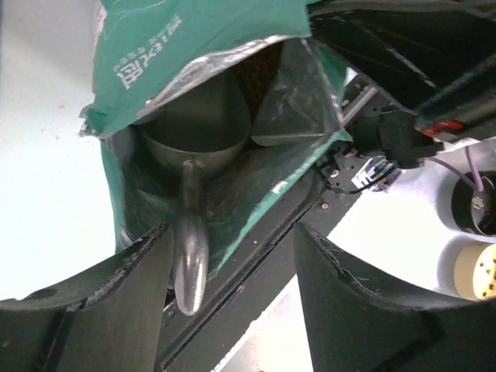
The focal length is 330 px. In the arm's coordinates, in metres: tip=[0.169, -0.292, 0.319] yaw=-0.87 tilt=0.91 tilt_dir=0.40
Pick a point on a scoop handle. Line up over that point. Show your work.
Scoop handle: pixel (191, 235)
Where the gripper would land: (208, 219)
Offset right in the picture ~ -0.013 m
Offset up in the picture ~ -0.006 m
Picture right, in the arm's axes = (cos(yaw), sin(yaw)) = (cos(-0.87), sin(-0.87)) = (0.645, -0.764)
Picture up, in the arm's axes = (-sin(yaw), cos(yaw)) = (0.764, 0.645)
Move = offset right * picture right + offset up * picture up = -0.013 * (0.645, -0.764) + (-0.006) * (0.764, 0.645) = (-0.013, 0.006) m
Target = tip + move = (0.169, -0.292) + (-0.013, 0.006) = (0.156, -0.286) m
Distance to move = sqrt((-0.013)**2 + 0.006**2) = 0.014 m
Lined up before the move (within 0.02 m)? 0.014 < 0.02, so yes
